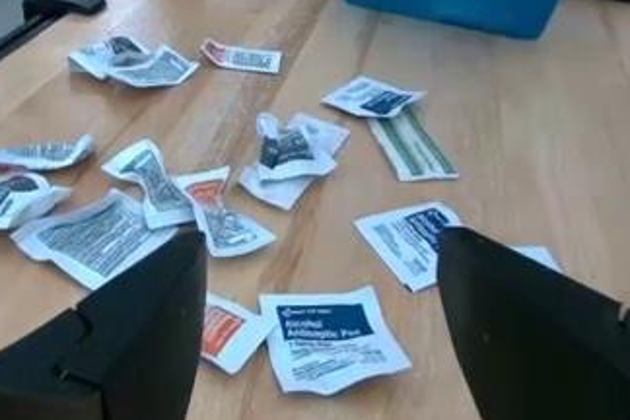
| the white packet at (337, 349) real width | 0.048 m |
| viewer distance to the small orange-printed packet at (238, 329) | 0.246 m |
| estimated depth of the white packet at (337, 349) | 0.242 m |
